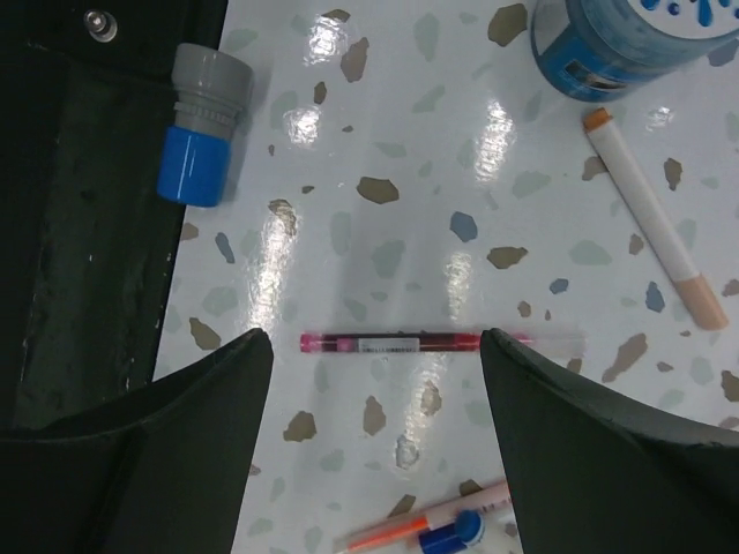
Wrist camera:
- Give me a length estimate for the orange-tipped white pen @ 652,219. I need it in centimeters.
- 12.4 cm or so.
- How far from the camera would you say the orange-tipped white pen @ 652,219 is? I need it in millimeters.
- It's roughly 217 mm from the lens.
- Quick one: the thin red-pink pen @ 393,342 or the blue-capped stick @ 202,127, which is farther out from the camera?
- The thin red-pink pen.
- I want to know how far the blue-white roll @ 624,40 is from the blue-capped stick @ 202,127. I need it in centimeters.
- Roughly 16.7 cm.
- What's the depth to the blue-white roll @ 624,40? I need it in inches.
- Its depth is about 6.1 in.
